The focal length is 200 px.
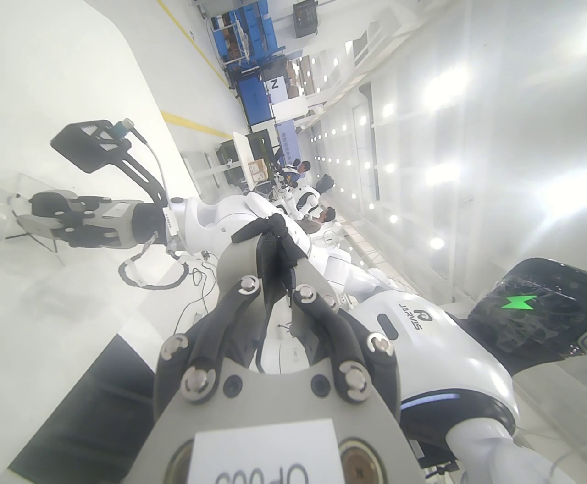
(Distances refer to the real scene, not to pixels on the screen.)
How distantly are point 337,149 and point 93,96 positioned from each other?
22.587 feet

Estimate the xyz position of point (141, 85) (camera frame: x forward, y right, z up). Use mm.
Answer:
(604, -416, 459)

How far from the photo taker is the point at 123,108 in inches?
19.85

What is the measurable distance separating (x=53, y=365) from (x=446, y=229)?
16.329 ft

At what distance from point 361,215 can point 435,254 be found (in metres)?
2.67

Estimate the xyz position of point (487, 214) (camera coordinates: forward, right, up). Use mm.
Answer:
(3166, 3179, 397)

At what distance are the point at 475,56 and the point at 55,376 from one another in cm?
487.1

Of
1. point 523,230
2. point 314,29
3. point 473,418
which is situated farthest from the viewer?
point 314,29

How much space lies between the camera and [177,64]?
2.61 meters

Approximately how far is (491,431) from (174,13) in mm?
4698

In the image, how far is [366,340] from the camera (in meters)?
0.07

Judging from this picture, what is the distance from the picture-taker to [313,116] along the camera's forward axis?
6180 mm

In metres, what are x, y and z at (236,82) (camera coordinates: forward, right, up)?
(5.272, -1.186, 4.064)

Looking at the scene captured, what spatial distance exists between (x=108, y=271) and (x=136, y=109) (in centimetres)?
46.0

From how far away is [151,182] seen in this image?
24.1cm

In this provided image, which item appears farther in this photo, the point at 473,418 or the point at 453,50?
the point at 453,50

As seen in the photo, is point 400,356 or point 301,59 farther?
point 301,59

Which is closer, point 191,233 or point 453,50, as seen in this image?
point 191,233

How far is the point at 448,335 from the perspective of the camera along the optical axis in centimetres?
41.5

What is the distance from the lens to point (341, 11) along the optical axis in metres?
4.22

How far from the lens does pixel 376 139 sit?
17.139 ft

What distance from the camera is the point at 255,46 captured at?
179.03 inches

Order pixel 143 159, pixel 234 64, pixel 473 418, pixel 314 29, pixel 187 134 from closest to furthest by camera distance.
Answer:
pixel 473 418 < pixel 143 159 < pixel 187 134 < pixel 314 29 < pixel 234 64
